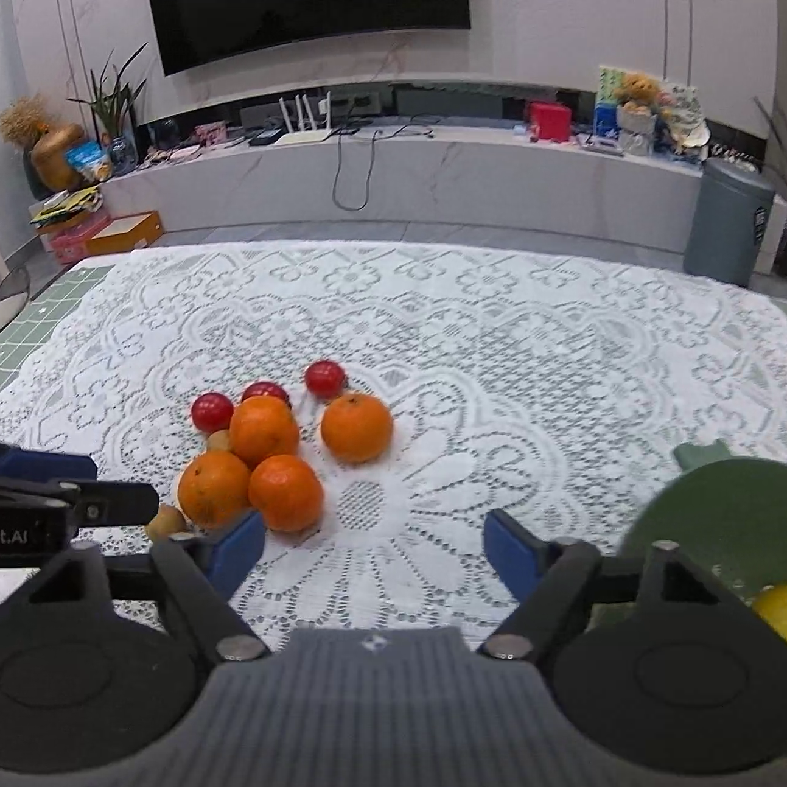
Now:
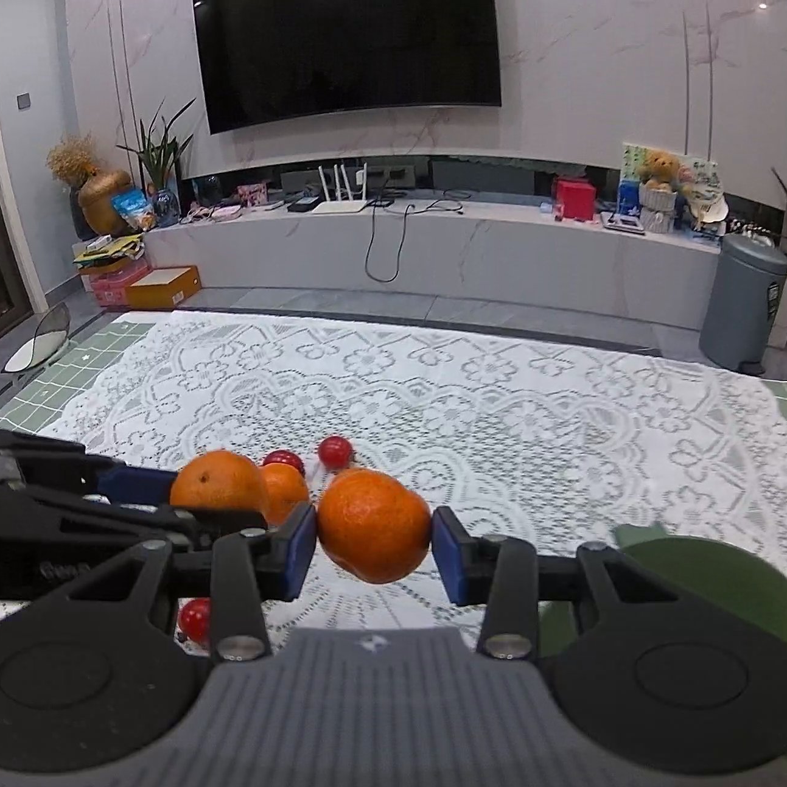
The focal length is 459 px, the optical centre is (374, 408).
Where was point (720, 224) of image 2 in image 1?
[702, 148]
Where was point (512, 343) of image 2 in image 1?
[507, 255]
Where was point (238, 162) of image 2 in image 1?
[195, 101]
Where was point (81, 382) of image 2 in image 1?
[38, 337]
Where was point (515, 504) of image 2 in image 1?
[537, 427]
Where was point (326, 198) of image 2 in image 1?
[289, 129]
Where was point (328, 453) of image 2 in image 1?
[316, 379]
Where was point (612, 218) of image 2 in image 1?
[589, 139]
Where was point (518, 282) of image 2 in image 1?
[493, 204]
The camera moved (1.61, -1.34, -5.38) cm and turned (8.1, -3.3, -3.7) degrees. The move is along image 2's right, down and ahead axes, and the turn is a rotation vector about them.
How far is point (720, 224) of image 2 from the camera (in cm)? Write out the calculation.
In image 1: (702, 148)
Lens distortion: too large to triangulate
Depth ≈ 118.6 cm
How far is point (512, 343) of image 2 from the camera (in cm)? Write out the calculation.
In image 1: (507, 255)
Lens distortion: too large to triangulate
Depth ≈ 53.5 cm
